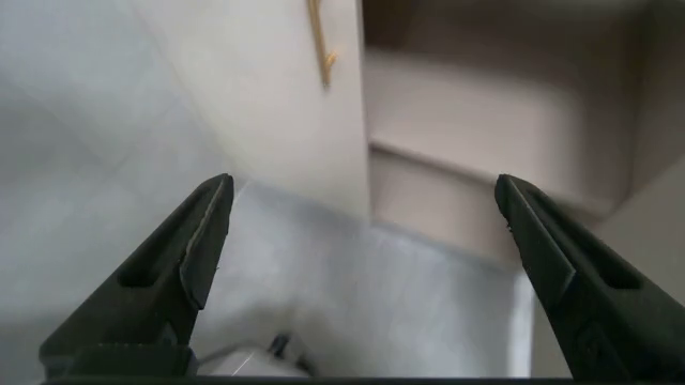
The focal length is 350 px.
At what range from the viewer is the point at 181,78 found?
67.0 cm

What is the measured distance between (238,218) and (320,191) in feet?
1.089

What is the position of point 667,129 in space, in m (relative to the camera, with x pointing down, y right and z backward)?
(-0.074, 0.389, -0.409)

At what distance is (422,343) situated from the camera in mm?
804

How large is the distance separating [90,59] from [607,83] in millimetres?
897

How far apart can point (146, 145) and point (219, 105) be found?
0.571ft

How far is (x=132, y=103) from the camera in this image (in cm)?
64.4

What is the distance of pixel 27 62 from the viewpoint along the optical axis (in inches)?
18.95

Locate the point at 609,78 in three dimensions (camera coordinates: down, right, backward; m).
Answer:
(-0.211, 0.501, -0.638)

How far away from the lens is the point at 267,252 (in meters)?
0.964

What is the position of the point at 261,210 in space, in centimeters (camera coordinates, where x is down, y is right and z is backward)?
(5.5, -23.2, -102.9)

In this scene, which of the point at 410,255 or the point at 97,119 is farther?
the point at 410,255

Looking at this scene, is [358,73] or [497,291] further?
[497,291]

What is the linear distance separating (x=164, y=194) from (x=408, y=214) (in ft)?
1.853

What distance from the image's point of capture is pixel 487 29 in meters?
0.756

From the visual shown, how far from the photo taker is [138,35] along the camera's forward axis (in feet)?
1.985

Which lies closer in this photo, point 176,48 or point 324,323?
point 176,48

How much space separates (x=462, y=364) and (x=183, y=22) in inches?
33.79

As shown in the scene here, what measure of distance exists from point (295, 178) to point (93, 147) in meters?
0.393

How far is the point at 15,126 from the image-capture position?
0.495 metres

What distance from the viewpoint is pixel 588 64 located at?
664 millimetres

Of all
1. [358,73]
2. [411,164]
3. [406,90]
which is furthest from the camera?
[411,164]

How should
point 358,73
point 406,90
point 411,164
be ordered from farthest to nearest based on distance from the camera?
1. point 411,164
2. point 406,90
3. point 358,73
